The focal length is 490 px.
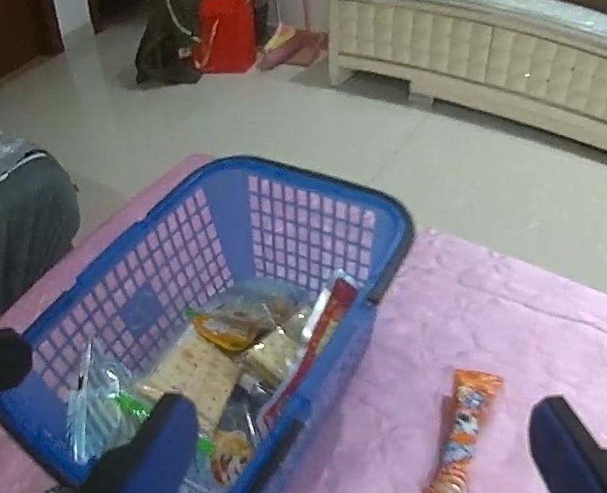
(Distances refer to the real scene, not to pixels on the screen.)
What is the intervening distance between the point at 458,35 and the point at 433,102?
0.285 m

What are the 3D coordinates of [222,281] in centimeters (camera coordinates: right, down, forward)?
(-7.2, 3.1, 42.4)

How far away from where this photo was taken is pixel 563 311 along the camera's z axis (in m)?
0.398

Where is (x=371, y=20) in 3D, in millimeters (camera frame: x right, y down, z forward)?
(211, -766, 1495)

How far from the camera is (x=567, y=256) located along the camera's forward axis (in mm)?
1047

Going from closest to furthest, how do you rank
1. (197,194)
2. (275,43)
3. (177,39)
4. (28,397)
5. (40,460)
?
1. (40,460)
2. (28,397)
3. (197,194)
4. (177,39)
5. (275,43)

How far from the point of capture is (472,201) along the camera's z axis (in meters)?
1.211

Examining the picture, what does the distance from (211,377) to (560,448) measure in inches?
10.95

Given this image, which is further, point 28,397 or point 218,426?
point 218,426

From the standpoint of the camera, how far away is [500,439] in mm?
317

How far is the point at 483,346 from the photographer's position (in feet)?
1.247

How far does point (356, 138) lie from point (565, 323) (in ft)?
3.775

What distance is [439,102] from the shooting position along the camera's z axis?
160.3 cm

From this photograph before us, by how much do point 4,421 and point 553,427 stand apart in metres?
0.262

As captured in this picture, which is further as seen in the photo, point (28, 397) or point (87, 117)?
point (87, 117)

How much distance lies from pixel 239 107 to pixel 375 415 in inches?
58.52

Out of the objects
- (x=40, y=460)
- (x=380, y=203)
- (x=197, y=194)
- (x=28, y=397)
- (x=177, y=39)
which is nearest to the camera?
(x=40, y=460)

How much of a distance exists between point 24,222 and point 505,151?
129.2cm

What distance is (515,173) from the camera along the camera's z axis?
1287 millimetres

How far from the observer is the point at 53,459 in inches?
7.89

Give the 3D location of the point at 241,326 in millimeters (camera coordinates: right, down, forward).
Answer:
(-49, 61, 369)

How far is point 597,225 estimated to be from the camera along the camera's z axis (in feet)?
3.663

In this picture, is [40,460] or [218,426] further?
[218,426]
